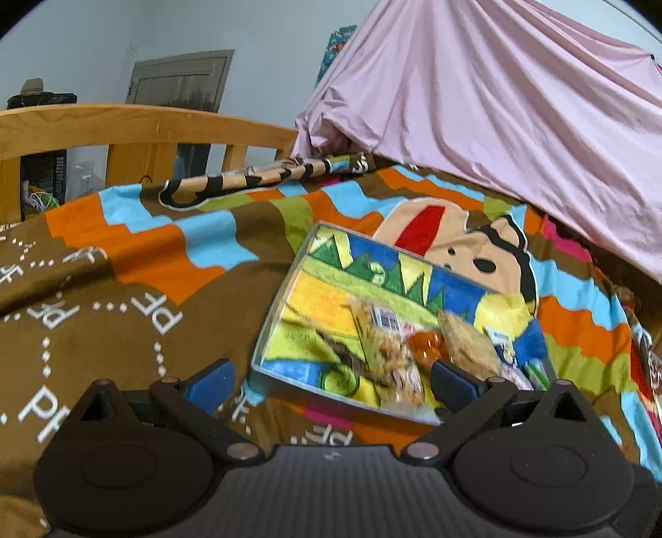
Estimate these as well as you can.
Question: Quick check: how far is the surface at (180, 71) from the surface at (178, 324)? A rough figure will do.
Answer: ~164 cm

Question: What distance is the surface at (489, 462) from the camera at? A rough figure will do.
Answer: ~5 cm

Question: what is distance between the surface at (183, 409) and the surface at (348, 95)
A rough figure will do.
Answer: ~81 cm

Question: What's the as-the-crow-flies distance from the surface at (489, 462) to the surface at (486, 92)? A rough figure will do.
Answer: ~87 cm

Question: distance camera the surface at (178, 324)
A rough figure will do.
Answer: ~19 cm

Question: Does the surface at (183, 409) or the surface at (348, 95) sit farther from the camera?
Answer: the surface at (348, 95)

